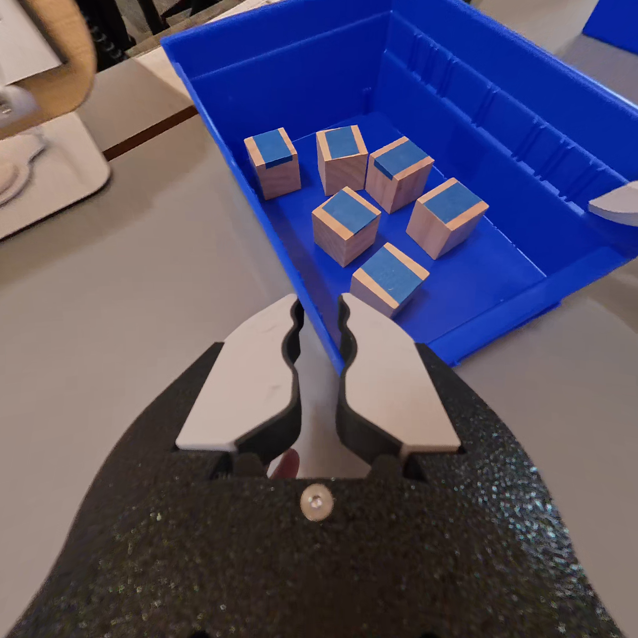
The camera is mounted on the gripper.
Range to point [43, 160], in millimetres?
306
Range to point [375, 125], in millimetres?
299
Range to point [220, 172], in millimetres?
291
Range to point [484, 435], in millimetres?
64
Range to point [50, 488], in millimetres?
186
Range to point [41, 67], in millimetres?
187
